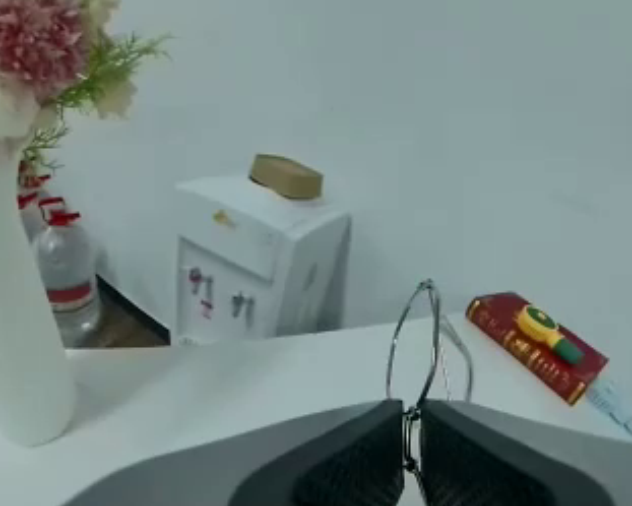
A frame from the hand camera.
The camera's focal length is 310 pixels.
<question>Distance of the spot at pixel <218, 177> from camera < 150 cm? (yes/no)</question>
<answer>Yes.</answer>
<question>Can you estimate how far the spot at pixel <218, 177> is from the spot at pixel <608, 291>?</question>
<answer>100.7 cm.</answer>
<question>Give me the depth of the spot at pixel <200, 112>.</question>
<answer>94.4 cm.</answer>
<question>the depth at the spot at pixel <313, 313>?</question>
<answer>86.8 cm.</answer>
